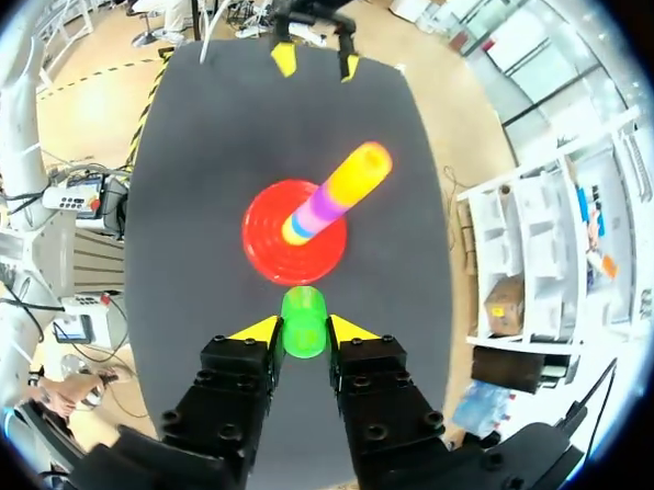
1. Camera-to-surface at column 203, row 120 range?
0.351 meters
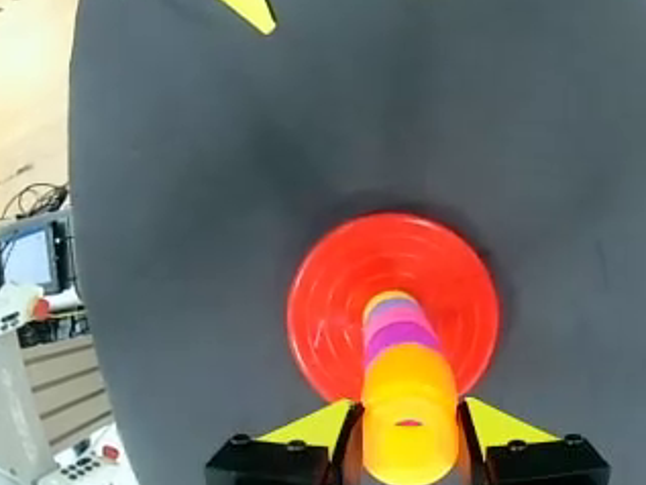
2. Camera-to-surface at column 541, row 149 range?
0.336 meters
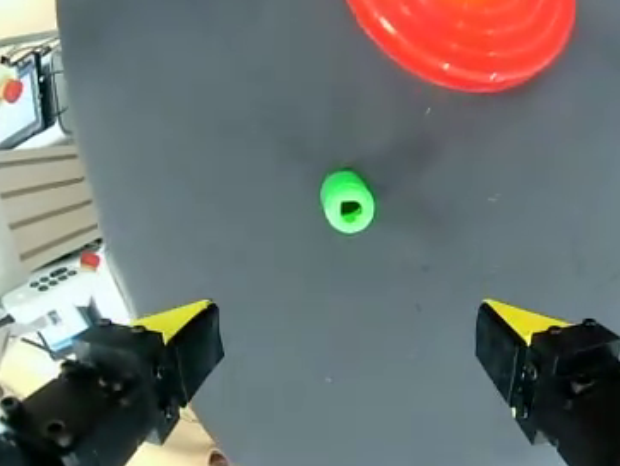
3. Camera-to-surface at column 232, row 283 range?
0.241 meters
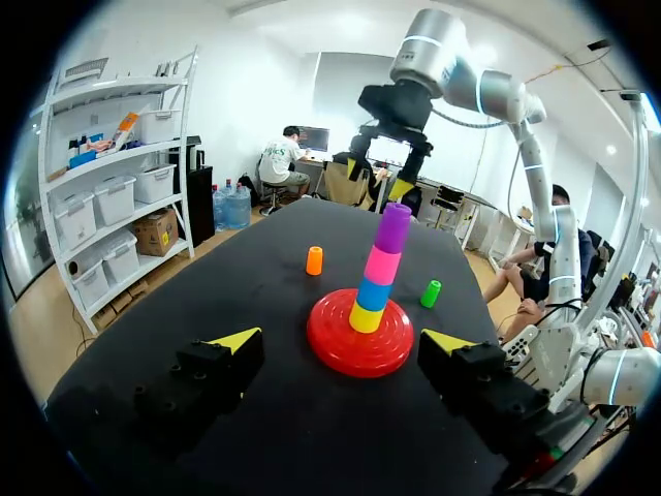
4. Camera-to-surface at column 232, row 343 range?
0.083 meters
